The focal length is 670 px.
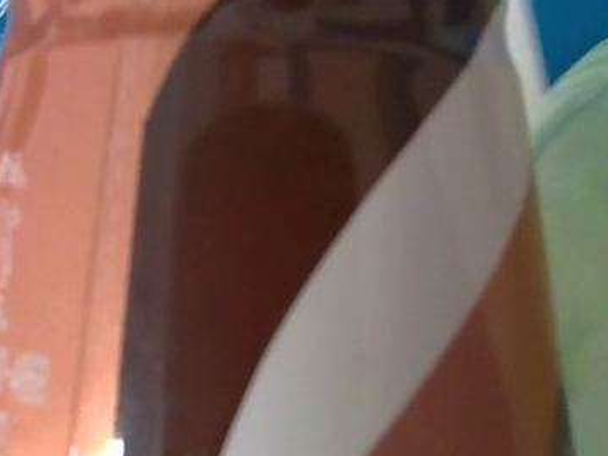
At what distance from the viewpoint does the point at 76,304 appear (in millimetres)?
53

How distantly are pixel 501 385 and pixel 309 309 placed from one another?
0.74 inches

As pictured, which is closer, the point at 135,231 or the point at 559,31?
the point at 135,231

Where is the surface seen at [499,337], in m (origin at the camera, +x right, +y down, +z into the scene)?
(0.017, 0.010, 0.060)

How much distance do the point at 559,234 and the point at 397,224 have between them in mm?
235

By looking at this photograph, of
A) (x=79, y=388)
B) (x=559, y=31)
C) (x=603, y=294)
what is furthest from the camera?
(x=559, y=31)

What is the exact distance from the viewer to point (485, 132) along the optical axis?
2.52 inches

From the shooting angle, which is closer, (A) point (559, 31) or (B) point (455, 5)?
(B) point (455, 5)

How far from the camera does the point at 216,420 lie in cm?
5.1

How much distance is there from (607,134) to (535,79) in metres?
0.089

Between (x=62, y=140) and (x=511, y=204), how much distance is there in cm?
4.1

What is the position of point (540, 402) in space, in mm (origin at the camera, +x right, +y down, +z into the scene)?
(21, 16, 63)

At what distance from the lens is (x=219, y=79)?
57 millimetres

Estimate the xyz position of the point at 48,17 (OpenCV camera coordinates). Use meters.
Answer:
(-0.024, -0.020, 0.061)

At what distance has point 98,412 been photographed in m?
0.051

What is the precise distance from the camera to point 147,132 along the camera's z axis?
55 mm

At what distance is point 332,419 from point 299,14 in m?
0.034

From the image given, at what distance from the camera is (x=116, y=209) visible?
0.177 feet

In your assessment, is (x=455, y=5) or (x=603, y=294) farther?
(x=603, y=294)

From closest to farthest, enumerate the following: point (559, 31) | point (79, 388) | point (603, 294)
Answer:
point (79, 388), point (603, 294), point (559, 31)

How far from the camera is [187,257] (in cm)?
5.3

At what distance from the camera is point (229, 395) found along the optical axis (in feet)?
0.168

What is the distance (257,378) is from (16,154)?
0.029m
